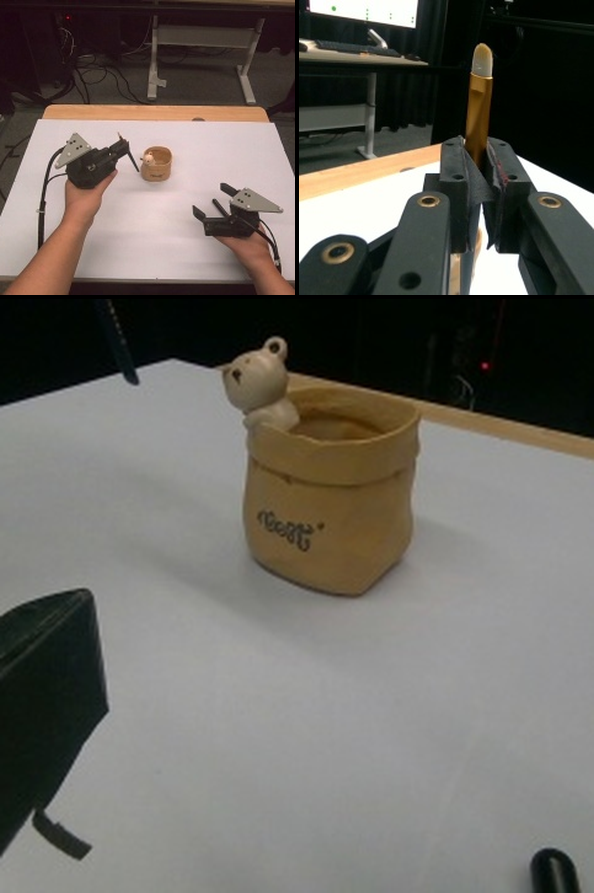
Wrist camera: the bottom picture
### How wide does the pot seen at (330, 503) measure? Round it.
roughly 7 cm

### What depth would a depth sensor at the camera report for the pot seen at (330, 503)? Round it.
roughly 23 cm

